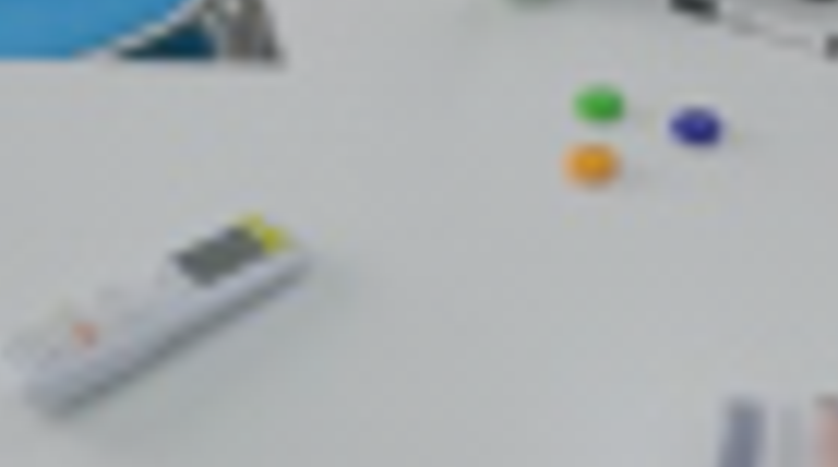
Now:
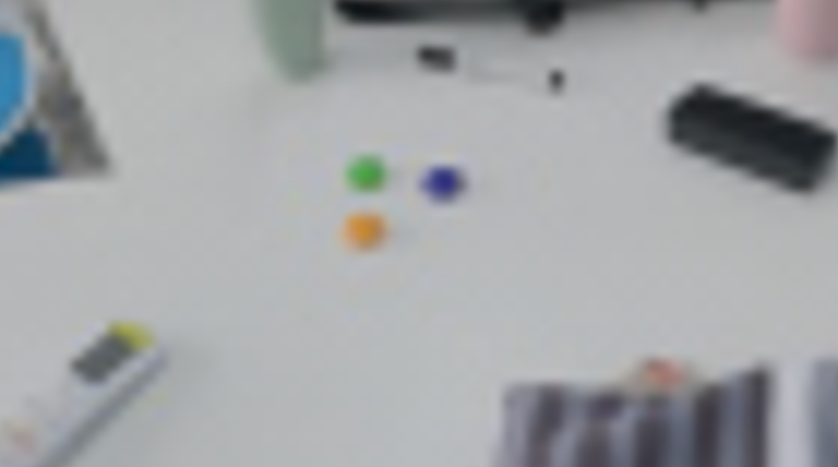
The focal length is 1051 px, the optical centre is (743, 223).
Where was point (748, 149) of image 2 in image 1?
out of view
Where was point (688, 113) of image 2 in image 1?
out of view
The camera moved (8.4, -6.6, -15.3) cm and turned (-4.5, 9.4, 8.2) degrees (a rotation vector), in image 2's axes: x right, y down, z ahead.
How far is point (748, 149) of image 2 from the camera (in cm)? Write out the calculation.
Same point in image 1: out of view, so can't triangulate
Estimated depth ≈ 79.7 cm
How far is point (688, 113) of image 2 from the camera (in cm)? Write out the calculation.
Same point in image 1: out of view, so can't triangulate
Estimated depth ≈ 81.5 cm
